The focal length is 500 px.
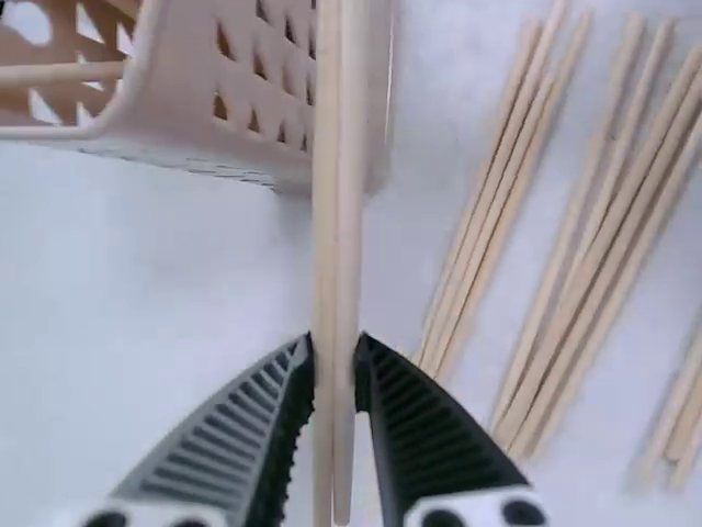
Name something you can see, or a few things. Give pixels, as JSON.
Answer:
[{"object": "beige perforated plastic basket", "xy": [221, 99]}]

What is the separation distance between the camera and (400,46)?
0.227 metres

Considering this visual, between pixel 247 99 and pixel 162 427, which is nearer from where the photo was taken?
pixel 247 99

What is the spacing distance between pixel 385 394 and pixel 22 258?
1.003 feet

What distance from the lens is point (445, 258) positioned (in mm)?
227

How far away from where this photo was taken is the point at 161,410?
29.3cm

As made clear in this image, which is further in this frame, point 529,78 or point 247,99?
point 529,78

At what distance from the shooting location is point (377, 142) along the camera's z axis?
0.765ft

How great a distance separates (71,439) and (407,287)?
0.804 feet

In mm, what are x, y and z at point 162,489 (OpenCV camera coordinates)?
(-29, 38, 83)

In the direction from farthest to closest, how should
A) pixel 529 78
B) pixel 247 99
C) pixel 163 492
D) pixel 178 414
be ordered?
pixel 178 414, pixel 529 78, pixel 247 99, pixel 163 492

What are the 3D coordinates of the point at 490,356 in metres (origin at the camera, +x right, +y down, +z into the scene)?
(0.067, 0.044, 0.223)

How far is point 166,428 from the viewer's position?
294mm

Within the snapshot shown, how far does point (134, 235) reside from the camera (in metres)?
0.290

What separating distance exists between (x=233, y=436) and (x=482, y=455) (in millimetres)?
46

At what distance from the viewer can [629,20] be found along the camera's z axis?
19.7 cm

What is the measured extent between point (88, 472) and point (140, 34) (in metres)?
0.307

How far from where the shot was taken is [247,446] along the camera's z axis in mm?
93
